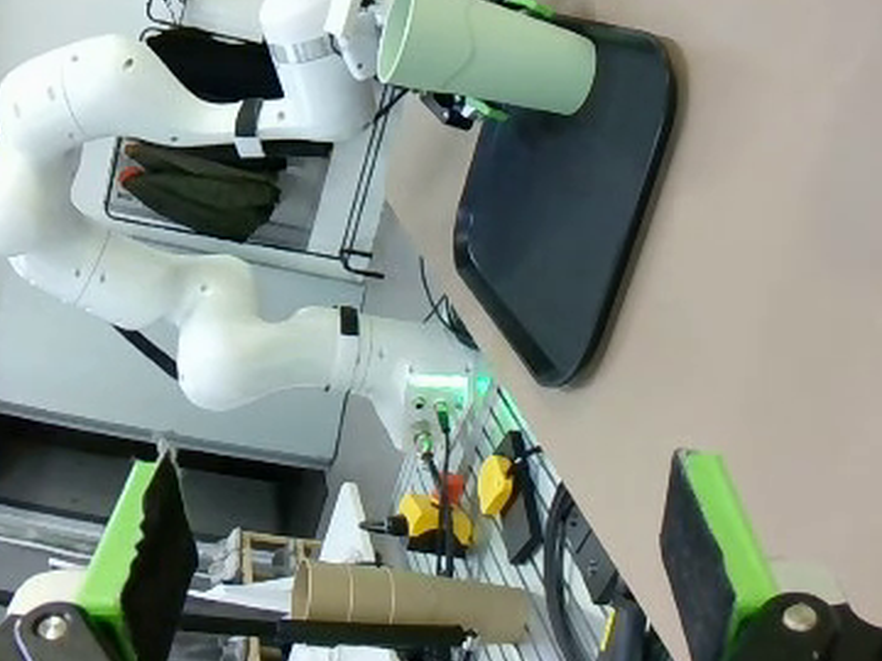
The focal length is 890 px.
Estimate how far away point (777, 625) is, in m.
0.093
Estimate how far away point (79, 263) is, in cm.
104.6
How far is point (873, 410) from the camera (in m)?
0.346
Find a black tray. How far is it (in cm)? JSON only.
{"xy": [559, 187], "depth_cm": 70.3}
